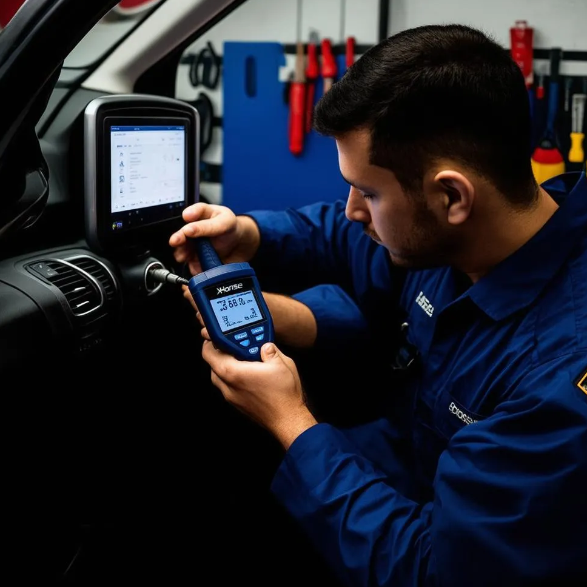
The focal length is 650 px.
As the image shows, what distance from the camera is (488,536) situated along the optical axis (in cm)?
64

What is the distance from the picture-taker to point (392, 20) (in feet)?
7.66

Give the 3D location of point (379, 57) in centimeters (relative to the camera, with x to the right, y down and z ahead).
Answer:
(11, -29, 80)

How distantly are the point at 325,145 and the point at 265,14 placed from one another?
1.83 ft

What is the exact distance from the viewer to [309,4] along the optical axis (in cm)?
241

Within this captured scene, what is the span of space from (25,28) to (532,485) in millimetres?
643

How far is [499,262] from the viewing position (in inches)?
33.7

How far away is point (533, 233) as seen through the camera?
84cm

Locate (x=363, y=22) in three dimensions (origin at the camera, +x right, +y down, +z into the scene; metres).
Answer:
(0.25, -0.98, 2.36)

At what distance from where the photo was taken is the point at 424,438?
95 cm

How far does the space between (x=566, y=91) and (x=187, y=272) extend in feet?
5.05

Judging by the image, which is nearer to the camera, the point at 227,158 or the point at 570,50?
the point at 570,50

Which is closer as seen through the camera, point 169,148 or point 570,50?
point 169,148

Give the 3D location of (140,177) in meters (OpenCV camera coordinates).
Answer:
(-0.24, -0.19, 1.04)

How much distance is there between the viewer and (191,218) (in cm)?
103

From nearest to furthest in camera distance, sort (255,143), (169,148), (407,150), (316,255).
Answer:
(407,150) → (169,148) → (316,255) → (255,143)

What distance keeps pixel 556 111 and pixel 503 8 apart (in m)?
0.41

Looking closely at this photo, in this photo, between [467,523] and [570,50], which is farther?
[570,50]

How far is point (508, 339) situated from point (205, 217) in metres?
0.53

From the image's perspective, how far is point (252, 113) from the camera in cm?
251

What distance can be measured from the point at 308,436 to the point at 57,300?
1.29 ft

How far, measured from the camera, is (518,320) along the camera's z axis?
805 mm

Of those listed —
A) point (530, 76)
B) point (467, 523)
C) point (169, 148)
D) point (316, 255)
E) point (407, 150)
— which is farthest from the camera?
point (530, 76)
